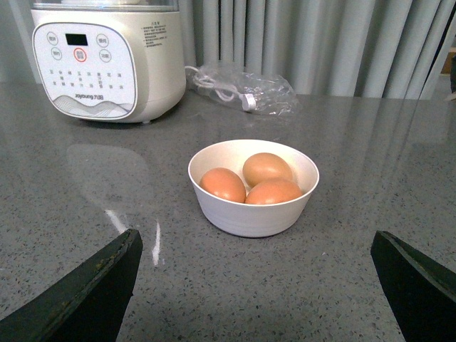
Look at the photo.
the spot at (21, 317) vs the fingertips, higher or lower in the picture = lower
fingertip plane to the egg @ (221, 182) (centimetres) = 13.7
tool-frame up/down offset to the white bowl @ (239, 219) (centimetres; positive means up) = -7.5
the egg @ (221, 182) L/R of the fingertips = left
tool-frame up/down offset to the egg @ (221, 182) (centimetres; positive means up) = -6.1
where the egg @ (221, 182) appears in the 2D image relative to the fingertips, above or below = above
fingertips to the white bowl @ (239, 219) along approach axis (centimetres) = 10.3
